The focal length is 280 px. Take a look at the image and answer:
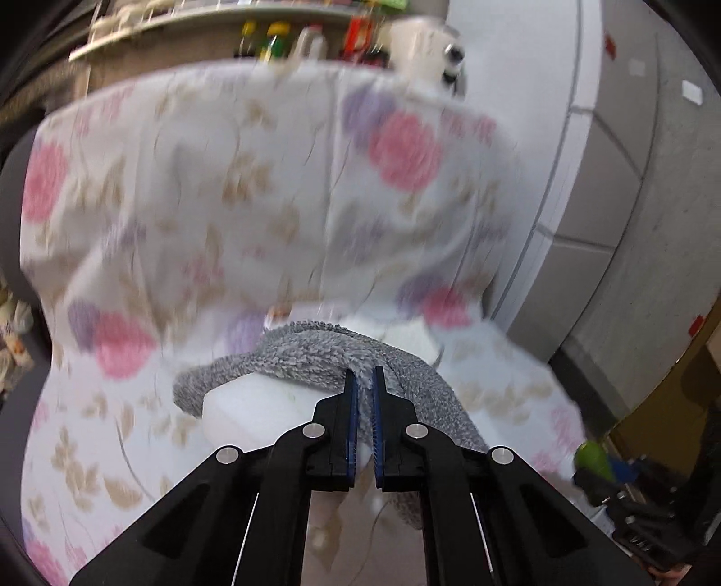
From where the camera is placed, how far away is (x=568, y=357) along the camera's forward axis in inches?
35.41

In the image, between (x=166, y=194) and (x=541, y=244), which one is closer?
(x=166, y=194)

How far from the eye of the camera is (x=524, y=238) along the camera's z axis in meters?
0.491

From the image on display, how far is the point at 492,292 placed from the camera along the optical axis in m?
0.605

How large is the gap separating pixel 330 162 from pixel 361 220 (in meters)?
0.082

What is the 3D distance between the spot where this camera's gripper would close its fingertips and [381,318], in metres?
0.285

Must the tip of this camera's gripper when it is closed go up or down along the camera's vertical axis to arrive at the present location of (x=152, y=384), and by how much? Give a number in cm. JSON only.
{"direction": "down", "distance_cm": 5.4}

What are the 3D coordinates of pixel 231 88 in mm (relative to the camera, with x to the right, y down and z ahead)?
(-141, -234, 202)

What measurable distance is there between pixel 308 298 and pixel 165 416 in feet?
0.767

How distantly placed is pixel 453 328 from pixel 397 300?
0.099 meters

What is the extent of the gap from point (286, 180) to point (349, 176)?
7.4 centimetres

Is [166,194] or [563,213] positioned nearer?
[166,194]

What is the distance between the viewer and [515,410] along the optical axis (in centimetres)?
29.0

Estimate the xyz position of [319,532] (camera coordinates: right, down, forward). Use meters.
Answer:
(-0.035, 0.178, 0.165)

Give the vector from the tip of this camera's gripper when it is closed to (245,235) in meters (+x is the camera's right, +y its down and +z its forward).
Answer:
(-0.130, -0.114, 0.150)

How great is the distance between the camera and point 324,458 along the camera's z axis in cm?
6.9

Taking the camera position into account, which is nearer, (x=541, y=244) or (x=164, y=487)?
(x=164, y=487)

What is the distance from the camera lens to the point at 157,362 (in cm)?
27.4

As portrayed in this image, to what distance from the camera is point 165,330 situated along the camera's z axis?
28.7cm

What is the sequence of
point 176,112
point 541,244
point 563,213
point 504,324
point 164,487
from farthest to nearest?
point 504,324 → point 541,244 → point 563,213 → point 176,112 → point 164,487

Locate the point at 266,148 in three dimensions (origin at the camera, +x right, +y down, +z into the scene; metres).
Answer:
(-0.103, -0.168, 0.247)

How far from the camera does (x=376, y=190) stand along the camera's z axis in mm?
317

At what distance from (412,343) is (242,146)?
326 millimetres

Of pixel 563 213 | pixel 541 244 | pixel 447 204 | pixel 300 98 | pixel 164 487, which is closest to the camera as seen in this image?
pixel 164 487

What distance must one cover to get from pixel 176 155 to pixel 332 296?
0.884 ft

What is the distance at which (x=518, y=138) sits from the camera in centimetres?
43.7

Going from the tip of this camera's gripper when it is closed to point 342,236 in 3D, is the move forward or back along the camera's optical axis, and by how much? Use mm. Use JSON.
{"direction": "forward", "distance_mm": 200}
